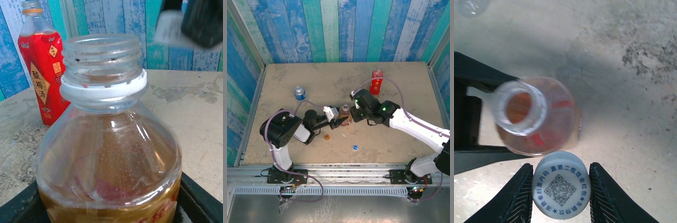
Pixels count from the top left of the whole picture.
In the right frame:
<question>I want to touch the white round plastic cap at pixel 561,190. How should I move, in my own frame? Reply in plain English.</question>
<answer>Relative to the jaws and in their own frame, the white round plastic cap at pixel 561,190 is 0.000 metres to the left, 0.002 metres down and 0.010 metres back.</answer>
